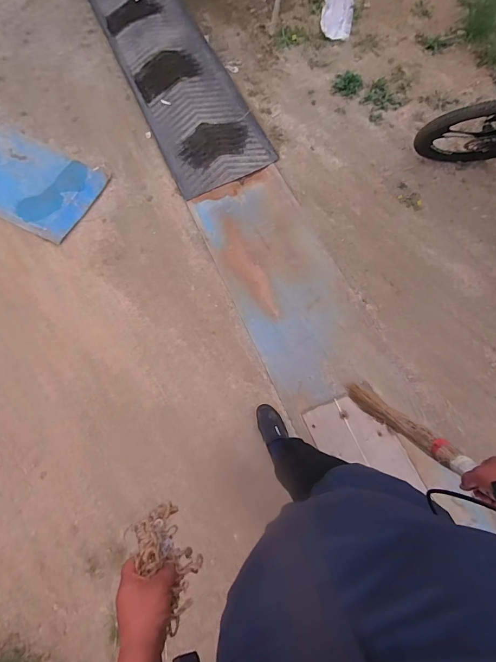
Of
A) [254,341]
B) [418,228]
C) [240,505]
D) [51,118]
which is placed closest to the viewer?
[240,505]

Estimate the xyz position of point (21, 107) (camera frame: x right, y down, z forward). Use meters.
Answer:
(-1.260, -1.242, 1.888)

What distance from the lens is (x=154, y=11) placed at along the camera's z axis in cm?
210.7

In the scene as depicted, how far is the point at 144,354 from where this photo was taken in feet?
4.760

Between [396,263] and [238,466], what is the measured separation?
110.6 centimetres

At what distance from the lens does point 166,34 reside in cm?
204.3

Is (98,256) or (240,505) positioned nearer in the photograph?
(240,505)

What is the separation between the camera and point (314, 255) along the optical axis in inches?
60.70

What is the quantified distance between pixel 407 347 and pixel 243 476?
825 millimetres

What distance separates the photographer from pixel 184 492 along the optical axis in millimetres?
1280

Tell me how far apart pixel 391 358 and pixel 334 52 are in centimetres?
183.2

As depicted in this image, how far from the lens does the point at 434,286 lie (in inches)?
58.03

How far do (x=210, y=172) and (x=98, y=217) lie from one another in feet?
1.986

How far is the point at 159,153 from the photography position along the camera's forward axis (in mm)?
1779

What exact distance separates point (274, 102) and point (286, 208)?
695 millimetres

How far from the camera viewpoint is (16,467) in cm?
131.1

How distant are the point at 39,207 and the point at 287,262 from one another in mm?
1258

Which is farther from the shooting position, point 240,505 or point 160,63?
point 160,63

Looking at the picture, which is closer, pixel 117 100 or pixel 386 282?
pixel 386 282

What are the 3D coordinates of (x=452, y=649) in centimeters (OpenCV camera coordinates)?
(11.0, 17.1, 18.2)

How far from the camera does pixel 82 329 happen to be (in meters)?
1.489

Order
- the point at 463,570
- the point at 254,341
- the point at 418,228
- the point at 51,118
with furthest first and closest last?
1. the point at 51,118
2. the point at 418,228
3. the point at 254,341
4. the point at 463,570

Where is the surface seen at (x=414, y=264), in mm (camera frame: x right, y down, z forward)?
(750, -297, 1525)
